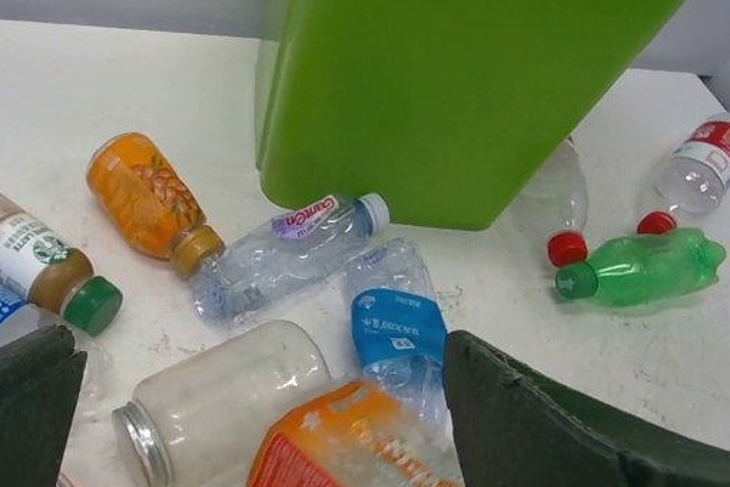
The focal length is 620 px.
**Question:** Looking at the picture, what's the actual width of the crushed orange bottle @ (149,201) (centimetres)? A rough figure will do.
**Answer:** 6 cm

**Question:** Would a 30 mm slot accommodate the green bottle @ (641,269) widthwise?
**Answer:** no

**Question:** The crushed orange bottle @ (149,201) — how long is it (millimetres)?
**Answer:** 118 mm

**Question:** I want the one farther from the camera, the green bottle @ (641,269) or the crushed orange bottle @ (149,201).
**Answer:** the green bottle

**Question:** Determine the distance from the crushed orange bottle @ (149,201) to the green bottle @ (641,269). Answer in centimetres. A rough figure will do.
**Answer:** 42 cm

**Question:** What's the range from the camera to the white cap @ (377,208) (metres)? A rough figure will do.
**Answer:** 0.51 m

